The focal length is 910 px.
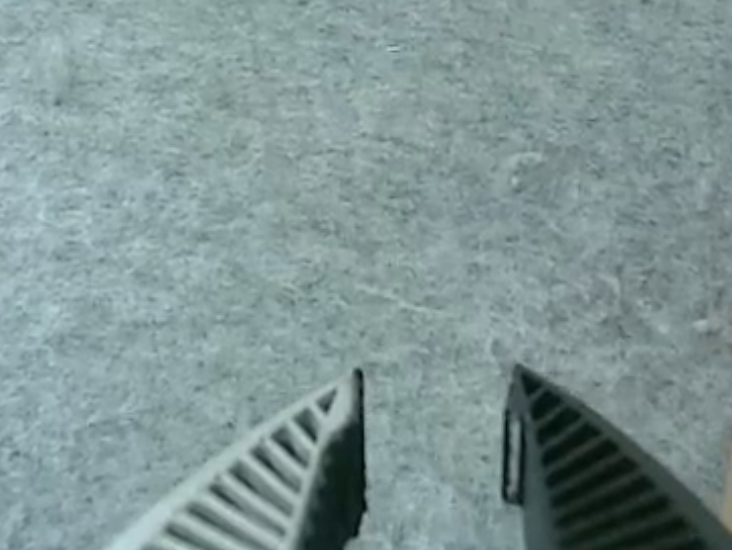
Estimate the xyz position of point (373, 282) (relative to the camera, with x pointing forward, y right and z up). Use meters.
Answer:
(0.262, 0.002, -0.002)

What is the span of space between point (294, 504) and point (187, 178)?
0.195 meters

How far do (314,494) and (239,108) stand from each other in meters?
0.216

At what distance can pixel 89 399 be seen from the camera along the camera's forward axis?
0.234 meters

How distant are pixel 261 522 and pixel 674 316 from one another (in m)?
0.191

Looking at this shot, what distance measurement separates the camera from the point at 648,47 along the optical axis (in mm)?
332

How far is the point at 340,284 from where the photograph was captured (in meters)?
0.262

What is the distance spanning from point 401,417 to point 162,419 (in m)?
0.059

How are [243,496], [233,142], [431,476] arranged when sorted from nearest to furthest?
[243,496] < [431,476] < [233,142]

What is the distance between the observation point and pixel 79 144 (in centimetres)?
28.9

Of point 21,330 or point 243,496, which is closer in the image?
point 243,496

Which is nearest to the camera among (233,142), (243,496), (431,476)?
(243,496)

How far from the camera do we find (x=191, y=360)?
0.244 metres

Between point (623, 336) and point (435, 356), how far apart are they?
0.055m

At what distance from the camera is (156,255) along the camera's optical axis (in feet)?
0.866

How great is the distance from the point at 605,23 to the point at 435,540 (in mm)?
214

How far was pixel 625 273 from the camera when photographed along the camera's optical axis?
26.7 centimetres

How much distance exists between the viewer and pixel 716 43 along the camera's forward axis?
335 millimetres

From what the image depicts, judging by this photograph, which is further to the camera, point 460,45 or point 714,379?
point 460,45

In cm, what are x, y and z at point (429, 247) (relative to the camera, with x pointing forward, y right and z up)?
(27.0, 1.9, 0.8)

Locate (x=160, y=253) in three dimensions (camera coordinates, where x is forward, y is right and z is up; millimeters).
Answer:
(265, -57, 6)

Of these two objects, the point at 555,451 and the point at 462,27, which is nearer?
the point at 555,451

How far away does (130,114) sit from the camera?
0.298 meters
